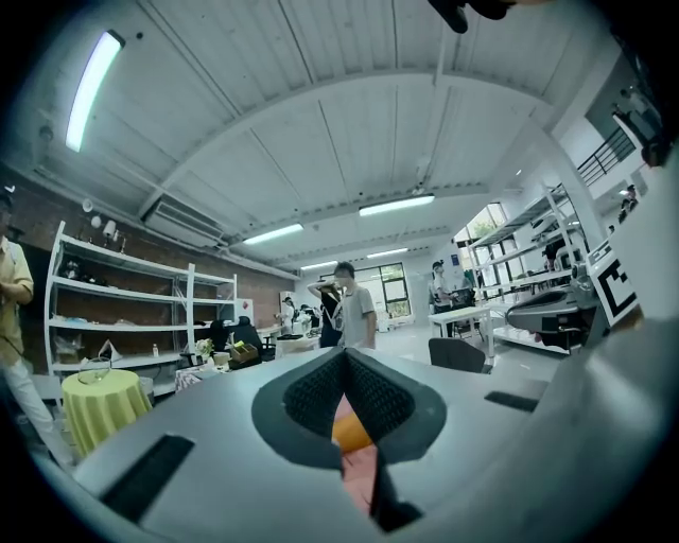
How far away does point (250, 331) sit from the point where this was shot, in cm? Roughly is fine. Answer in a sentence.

Measured from the camera, point (250, 331) is 245 cm away.

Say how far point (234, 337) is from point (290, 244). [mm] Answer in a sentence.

The vector from point (234, 337) to point (290, 244) has a length of 2597 mm.

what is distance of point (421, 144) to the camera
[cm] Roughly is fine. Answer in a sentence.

The depth of point (421, 144) is 155 cm.

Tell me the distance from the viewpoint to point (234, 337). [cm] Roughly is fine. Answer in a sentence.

The camera sees point (234, 337) at a depth of 215 cm.

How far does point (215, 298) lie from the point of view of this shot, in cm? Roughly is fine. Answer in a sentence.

The z-distance from the camera to point (215, 298) is 287 cm.

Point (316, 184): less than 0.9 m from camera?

Nope.

